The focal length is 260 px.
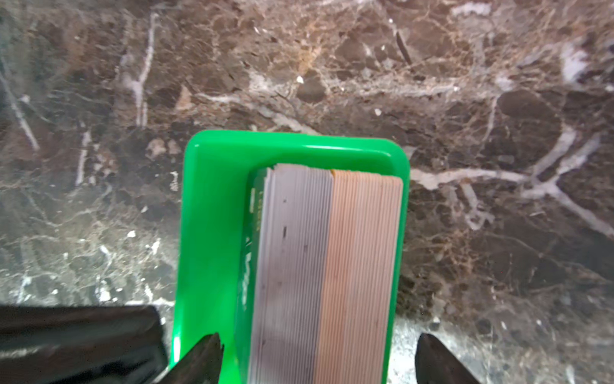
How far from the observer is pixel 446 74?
0.394 feet

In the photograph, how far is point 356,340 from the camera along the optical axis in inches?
3.50

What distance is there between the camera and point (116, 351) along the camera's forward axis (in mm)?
75

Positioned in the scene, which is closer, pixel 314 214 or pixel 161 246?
pixel 314 214

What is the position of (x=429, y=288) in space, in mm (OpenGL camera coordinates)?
(59, -44, -121)

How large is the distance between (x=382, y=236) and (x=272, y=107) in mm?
97

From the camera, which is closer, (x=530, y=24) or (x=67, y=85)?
(x=530, y=24)

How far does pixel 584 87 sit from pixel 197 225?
17.4 cm

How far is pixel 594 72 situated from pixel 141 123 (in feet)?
0.793

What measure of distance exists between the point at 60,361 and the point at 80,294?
6.81 inches

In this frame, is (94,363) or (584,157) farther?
(584,157)

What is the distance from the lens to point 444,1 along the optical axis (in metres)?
0.121

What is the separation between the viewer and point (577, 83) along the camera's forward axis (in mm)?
104

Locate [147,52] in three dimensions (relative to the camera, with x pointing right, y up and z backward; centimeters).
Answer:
(-10.6, 8.7, -18.0)

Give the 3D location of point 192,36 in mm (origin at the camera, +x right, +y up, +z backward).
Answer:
(-71, 91, -168)

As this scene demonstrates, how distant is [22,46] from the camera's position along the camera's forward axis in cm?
22.4

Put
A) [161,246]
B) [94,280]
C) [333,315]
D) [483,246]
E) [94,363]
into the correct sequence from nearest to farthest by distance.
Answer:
1. [94,363]
2. [333,315]
3. [483,246]
4. [161,246]
5. [94,280]

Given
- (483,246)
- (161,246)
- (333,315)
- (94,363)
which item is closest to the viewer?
(94,363)

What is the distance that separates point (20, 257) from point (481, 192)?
34.3cm

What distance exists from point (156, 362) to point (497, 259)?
0.139 metres

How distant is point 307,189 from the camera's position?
9.6cm

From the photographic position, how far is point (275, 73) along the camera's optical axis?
0.149 metres

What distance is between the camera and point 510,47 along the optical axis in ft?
0.367
